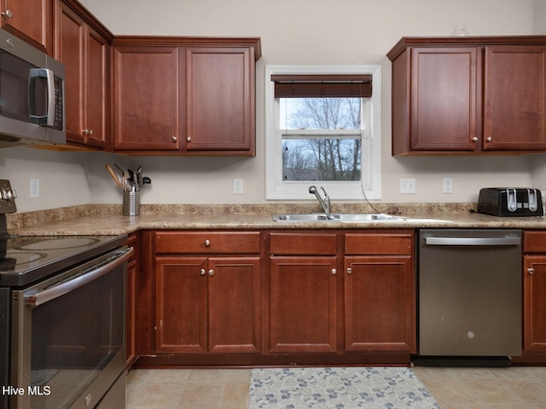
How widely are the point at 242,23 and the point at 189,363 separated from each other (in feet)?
7.95

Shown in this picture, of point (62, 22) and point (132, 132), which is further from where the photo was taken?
point (132, 132)

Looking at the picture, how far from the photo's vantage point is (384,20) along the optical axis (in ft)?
9.57

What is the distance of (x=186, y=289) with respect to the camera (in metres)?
2.30

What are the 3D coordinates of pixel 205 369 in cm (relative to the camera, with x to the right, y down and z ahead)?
(-42, 101, 237)

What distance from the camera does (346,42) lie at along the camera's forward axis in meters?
2.91

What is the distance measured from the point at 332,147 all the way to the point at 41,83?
80.1 inches

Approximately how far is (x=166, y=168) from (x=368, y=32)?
184cm

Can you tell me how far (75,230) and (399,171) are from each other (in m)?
2.25

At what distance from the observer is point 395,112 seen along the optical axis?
9.33 feet

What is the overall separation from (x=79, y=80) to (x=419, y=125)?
214 cm

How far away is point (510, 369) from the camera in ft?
7.69

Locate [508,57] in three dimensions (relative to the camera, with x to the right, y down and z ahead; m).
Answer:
(1.57, -0.98, 2.57)

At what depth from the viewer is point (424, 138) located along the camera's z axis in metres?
2.60

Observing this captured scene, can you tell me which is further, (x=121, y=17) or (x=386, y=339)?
(x=121, y=17)

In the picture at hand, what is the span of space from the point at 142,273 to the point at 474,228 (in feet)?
6.49

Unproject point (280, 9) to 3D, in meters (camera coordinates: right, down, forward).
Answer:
(0.05, -1.47, 2.90)

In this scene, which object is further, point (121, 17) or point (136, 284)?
point (121, 17)

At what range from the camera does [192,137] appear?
2.57 metres

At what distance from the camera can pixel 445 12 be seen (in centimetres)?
293

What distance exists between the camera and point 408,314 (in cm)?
231
